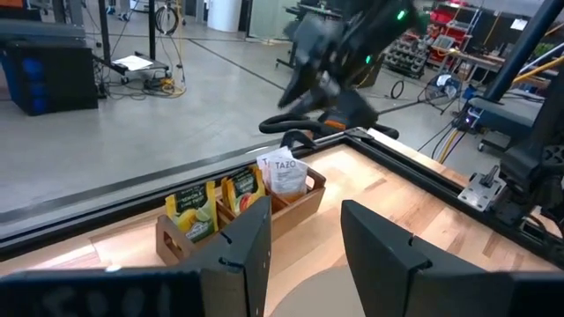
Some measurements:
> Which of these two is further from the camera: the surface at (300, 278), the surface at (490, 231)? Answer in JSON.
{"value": "surface at (490, 231)"}
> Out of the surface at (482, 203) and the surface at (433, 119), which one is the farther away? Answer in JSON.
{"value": "surface at (433, 119)"}
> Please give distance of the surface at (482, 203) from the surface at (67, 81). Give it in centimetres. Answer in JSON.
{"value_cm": 259.0}
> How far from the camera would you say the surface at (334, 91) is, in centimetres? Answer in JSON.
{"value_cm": 35.8}
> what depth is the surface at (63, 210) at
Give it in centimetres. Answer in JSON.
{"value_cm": 140.4}
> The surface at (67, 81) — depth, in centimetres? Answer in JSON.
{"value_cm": 207.6}
